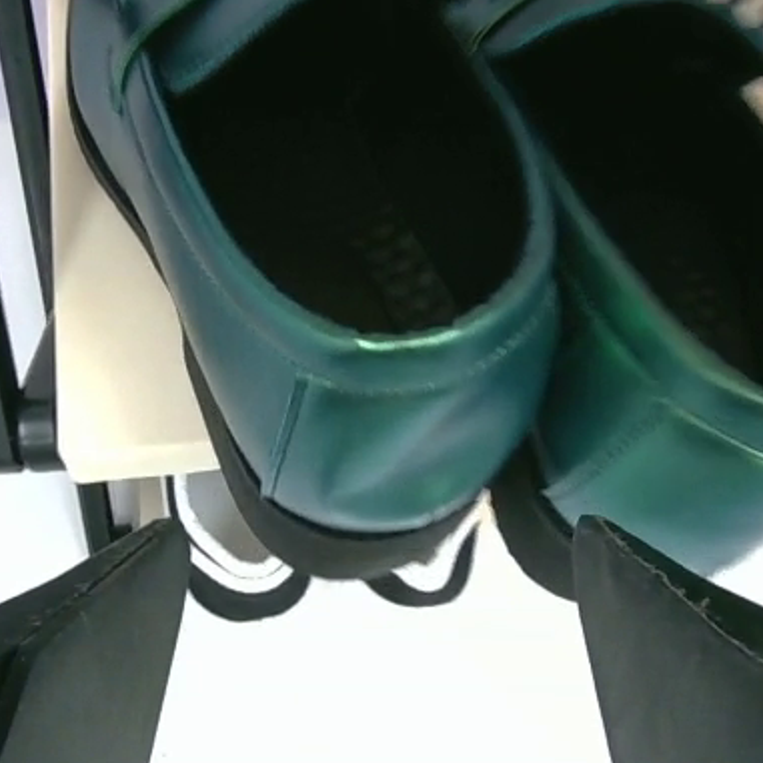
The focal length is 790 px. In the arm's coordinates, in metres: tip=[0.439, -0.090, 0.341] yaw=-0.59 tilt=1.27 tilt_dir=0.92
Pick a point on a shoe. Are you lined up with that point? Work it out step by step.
Shoe: at (325, 175)
Going straight down, the gripper lands at: (284, 683)
Offset right in the image: about -0.012 m (measured parallel to the ground, though from here the point appears right of the landing spot)
Offset up in the image: about 0.098 m
Image right, in the arm's axes = (cos(yaw), sin(yaw)) = (cos(-0.59), sin(-0.59)) = (0.831, -0.556)
Image up, in the arm's axes = (-sin(yaw), cos(yaw)) = (0.556, 0.831)
Move = offset right * image right + offset up * image up = -0.012 * (0.831, -0.556) + 0.098 * (0.556, 0.831) = (0.045, 0.088) m
Goal = tip + move = (0.439, -0.090) + (0.045, 0.088) = (0.484, -0.002) m
Length of the move = sqrt(0.045^2 + 0.088^2) = 0.099 m
Lined up (within 0.02 m)? 0.099 >= 0.02, so no
